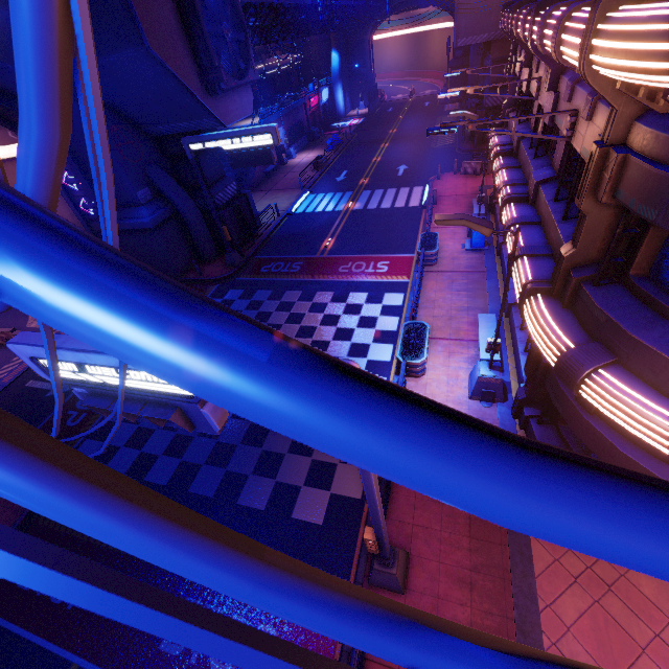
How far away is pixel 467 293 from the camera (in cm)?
1546

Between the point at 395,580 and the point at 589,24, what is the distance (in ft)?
34.7

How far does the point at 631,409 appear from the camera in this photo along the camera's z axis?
5.34 meters

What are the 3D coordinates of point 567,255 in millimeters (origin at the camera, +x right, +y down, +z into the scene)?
(4672, -1585, 6719)

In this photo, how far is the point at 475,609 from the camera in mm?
7328

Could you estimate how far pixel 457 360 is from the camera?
1262 centimetres

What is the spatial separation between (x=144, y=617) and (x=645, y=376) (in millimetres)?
7344

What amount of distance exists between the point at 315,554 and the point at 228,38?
21802mm

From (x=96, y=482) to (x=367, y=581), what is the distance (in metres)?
8.93

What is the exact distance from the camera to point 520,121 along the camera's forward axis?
15195 mm

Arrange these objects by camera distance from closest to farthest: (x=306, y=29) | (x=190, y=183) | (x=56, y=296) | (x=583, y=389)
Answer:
1. (x=56, y=296)
2. (x=583, y=389)
3. (x=190, y=183)
4. (x=306, y=29)

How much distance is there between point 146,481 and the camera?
1123cm

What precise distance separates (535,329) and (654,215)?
2889 mm

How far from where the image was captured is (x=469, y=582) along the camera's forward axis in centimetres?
769

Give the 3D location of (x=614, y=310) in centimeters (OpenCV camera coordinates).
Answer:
(491, -41, 588)

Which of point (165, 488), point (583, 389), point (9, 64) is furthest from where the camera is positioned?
point (9, 64)

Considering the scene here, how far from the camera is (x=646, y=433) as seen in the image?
5273 mm

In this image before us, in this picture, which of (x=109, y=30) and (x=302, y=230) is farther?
(x=302, y=230)

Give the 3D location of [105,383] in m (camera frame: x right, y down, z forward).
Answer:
(-3.44, 0.73, 5.01)

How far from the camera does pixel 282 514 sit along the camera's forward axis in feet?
31.8

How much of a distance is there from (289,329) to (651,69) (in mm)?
13759

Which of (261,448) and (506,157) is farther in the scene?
(506,157)

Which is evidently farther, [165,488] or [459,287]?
[459,287]
